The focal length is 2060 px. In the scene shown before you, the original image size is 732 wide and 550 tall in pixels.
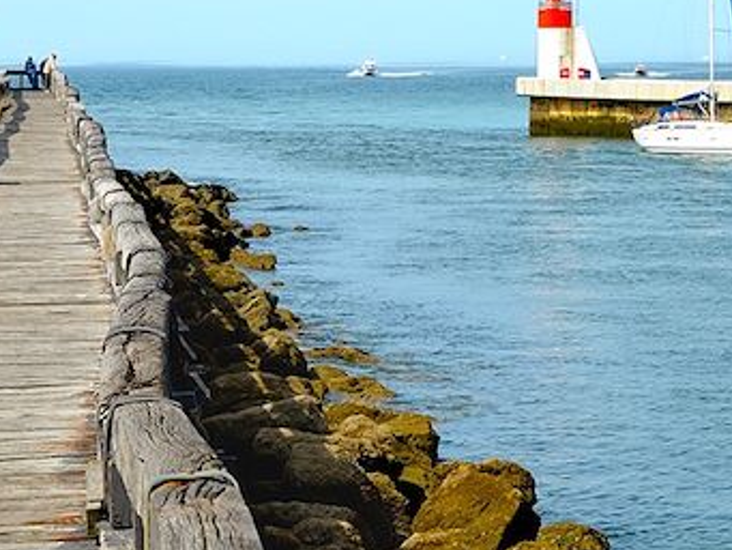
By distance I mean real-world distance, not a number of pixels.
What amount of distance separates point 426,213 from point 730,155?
20.4m

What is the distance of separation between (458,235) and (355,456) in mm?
28256

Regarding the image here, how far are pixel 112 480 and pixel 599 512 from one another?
9617mm

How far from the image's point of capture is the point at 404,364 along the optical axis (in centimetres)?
2365

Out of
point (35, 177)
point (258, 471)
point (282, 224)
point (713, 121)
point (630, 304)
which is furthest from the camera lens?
point (713, 121)

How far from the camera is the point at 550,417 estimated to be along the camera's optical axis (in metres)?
20.0

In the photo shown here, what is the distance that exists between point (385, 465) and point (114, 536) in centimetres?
791

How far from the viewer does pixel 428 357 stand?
79.7 feet

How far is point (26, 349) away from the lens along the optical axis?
11.4 m

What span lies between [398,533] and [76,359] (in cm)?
270

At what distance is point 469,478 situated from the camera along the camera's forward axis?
42.7 feet

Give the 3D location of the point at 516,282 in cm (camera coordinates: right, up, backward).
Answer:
(236, -12, -3256)

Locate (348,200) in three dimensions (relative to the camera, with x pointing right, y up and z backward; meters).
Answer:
(-0.43, 1.86, -52.11)

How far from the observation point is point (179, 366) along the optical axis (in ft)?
32.4

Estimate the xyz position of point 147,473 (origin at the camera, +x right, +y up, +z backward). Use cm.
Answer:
(-54, -49, -508)

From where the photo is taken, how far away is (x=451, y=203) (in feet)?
169

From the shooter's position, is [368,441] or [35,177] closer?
[368,441]

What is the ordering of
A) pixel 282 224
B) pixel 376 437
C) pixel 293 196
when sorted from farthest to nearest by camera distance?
pixel 293 196 > pixel 282 224 > pixel 376 437

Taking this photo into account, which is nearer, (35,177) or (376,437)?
(376,437)

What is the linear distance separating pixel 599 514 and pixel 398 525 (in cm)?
314

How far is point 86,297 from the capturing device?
13.7m

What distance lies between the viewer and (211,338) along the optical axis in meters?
18.0

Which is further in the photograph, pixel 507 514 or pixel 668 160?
pixel 668 160
